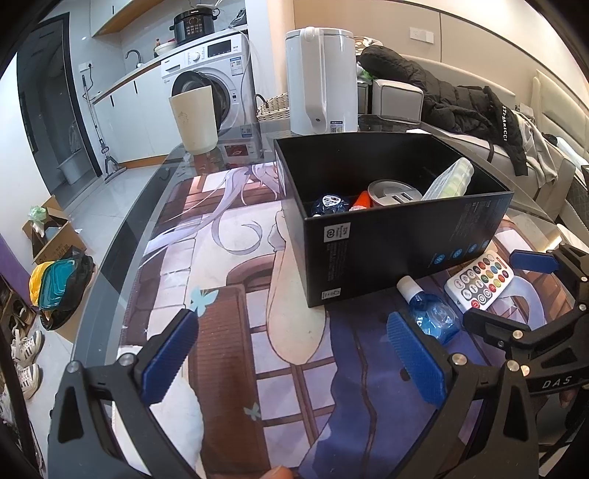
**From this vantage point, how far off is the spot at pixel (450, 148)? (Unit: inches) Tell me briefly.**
The camera is separated from the spot at pixel (450, 148) by 6.6 inches.

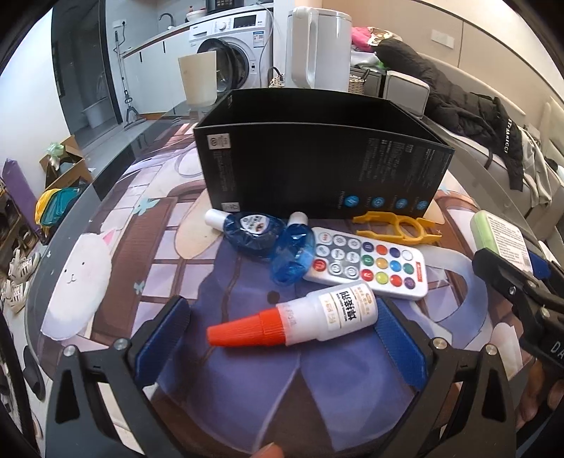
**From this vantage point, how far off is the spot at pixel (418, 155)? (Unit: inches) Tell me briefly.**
The camera is separated from the spot at pixel (418, 155) by 4.5 inches.

